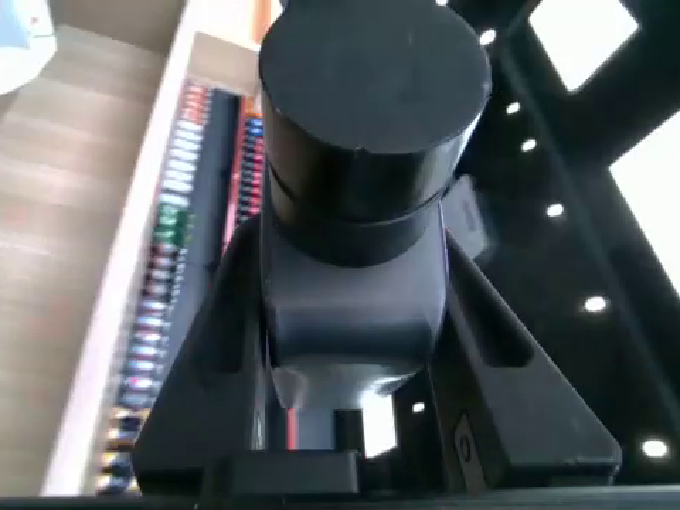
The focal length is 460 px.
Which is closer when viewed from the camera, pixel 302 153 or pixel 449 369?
pixel 302 153

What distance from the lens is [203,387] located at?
75mm

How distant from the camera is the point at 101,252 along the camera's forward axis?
639 mm

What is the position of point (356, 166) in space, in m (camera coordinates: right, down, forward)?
(0.002, -0.010, 0.055)

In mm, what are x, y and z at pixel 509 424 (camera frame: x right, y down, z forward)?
(25, 25, 72)

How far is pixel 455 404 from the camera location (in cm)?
8.7

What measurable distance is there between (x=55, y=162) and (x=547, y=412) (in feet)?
2.648

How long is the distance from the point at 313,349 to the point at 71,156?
2.570 feet

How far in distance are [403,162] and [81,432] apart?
413 millimetres

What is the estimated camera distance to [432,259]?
86mm

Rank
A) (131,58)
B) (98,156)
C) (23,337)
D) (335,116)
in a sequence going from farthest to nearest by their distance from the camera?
(131,58)
(98,156)
(23,337)
(335,116)

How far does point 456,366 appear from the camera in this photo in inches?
3.42

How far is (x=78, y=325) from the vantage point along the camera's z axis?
56.8 centimetres

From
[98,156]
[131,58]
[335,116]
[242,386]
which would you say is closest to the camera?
[335,116]

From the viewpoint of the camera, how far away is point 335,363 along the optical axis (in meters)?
0.091

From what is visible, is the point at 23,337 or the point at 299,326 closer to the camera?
the point at 299,326

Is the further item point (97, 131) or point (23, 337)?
point (97, 131)

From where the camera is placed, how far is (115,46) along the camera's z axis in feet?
3.026

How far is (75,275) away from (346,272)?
63.7 centimetres

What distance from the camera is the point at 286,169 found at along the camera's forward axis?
63 mm

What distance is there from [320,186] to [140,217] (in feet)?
1.643

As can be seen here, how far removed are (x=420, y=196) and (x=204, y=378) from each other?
0.046 m

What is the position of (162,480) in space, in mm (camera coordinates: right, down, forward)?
(-26, 32, 64)
